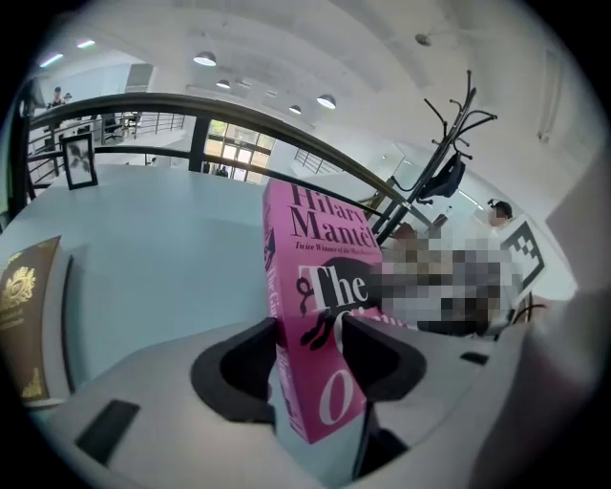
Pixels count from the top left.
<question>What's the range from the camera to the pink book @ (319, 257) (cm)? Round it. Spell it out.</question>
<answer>Thirteen centimetres</answer>
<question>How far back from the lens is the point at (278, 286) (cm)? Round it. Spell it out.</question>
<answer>Ten centimetres</answer>
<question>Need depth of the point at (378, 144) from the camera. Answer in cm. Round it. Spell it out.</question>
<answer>Three hundred nine centimetres</answer>
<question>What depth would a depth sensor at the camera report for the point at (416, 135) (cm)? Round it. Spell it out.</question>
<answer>Two hundred seventeen centimetres</answer>
